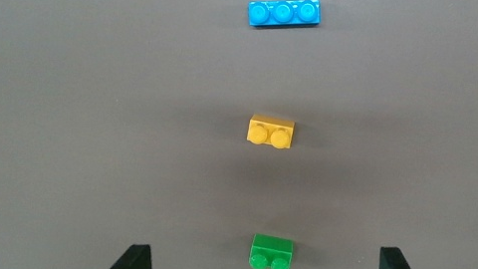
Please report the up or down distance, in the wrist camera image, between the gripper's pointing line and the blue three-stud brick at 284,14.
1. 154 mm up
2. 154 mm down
1

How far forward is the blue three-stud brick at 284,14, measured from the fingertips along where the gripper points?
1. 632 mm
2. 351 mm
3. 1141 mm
2

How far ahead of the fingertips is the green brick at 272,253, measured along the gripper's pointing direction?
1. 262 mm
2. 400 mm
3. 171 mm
2

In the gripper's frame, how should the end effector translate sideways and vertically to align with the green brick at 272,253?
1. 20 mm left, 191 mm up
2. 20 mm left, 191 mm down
2

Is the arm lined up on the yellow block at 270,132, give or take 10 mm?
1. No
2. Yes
1

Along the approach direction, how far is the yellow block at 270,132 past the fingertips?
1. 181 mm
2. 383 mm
2

